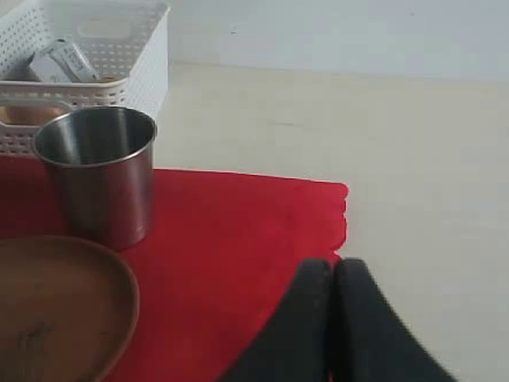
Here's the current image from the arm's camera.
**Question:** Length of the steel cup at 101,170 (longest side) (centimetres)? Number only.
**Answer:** 9.3

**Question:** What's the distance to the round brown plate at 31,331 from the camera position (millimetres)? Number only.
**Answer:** 330

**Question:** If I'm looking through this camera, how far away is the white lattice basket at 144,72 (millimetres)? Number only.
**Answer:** 502

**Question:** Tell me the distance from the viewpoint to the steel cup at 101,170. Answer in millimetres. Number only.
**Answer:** 352

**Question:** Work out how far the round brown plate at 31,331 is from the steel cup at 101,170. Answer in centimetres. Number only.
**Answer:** 9.8

